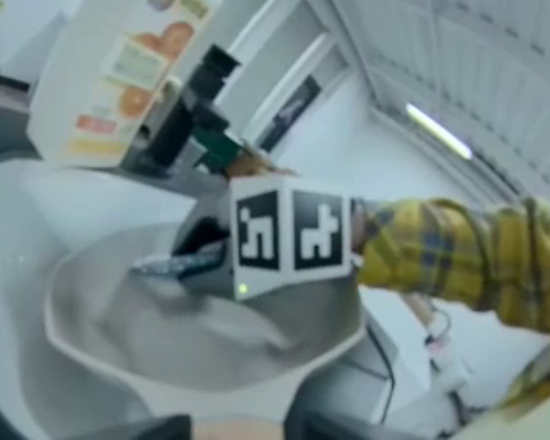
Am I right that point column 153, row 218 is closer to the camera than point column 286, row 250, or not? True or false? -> False.
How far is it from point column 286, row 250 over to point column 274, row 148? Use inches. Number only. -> 178.7
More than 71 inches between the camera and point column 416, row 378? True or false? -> False.
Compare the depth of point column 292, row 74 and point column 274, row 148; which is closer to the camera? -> point column 292, row 74
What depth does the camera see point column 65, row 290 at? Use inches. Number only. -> 8.1
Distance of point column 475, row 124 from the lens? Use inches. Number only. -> 132.2
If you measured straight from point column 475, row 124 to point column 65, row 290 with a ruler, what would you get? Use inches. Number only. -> 178.7
